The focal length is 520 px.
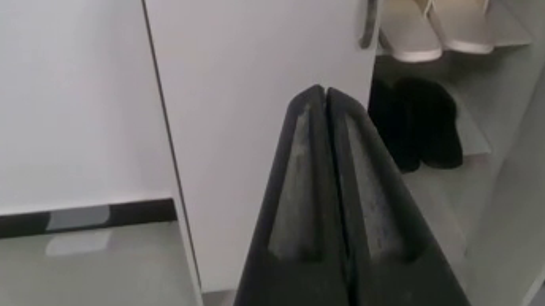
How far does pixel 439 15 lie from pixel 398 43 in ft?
0.302

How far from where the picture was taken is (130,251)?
1140 mm

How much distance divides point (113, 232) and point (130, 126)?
0.313 metres

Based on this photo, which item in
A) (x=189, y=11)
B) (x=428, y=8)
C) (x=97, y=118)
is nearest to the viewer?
(x=189, y=11)

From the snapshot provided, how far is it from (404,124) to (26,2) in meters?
0.635

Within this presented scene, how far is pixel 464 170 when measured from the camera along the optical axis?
0.988 m

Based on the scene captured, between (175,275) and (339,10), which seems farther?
(175,275)

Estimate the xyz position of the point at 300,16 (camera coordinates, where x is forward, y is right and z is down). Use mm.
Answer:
(568, 31, -153)

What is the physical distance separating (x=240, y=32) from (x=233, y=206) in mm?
331

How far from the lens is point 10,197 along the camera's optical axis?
107.5 cm

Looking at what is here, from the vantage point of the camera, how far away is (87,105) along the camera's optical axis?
3.033 ft

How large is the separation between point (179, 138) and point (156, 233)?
54.5 centimetres

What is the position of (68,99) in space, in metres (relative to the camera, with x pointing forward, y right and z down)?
(0.909, -0.360, -0.096)

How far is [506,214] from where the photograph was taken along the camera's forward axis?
888mm

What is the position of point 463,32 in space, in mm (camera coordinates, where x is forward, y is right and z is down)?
(708, 269, -170)

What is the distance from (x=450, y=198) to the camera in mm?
1068

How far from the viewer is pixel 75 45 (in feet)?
2.717

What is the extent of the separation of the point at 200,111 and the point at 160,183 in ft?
1.612

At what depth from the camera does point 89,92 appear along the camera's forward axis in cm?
90.4

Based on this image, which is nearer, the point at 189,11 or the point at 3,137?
the point at 189,11

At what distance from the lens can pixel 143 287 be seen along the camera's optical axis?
109.3cm

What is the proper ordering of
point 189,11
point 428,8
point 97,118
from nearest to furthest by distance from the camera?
point 189,11 → point 428,8 → point 97,118
